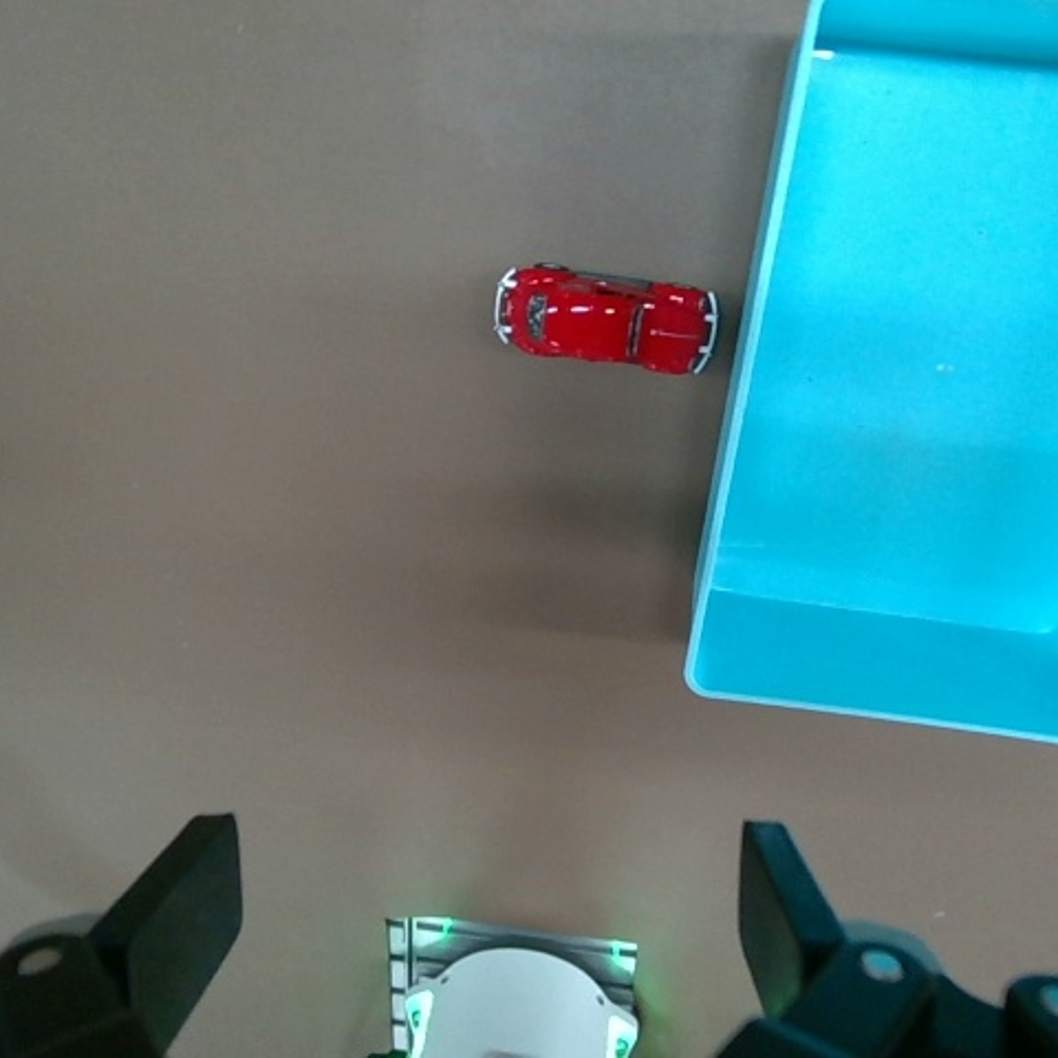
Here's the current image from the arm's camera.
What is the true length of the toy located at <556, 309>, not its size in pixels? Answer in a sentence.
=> It's 11.7 centimetres long.
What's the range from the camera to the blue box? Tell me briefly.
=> Somewhere near 48.9 centimetres.
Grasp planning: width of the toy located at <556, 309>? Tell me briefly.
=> Just about 4.4 centimetres.
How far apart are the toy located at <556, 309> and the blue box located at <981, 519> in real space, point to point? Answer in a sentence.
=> The distance is about 27.3 centimetres.
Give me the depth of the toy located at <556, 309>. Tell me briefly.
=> Estimated at 43.3 centimetres.
